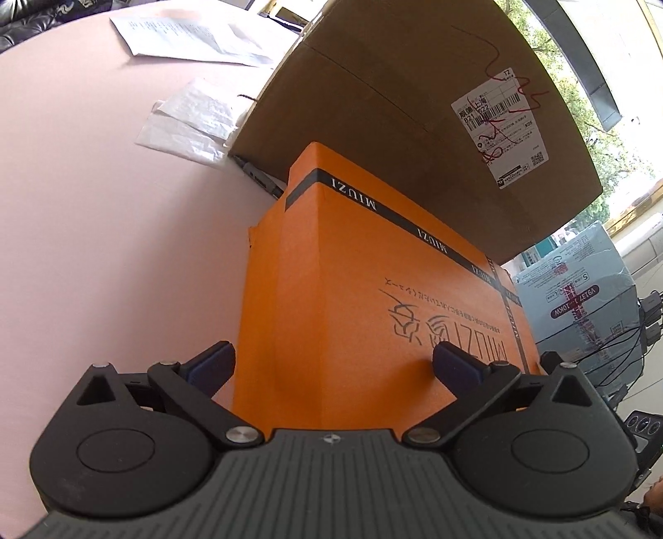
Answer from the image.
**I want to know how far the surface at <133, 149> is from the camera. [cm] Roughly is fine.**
23

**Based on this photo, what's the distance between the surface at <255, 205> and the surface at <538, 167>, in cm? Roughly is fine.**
32

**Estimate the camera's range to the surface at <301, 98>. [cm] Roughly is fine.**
24

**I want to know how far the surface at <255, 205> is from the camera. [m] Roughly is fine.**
0.29

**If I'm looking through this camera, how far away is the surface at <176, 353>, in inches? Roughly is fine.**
7

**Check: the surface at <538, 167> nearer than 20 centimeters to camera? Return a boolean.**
False

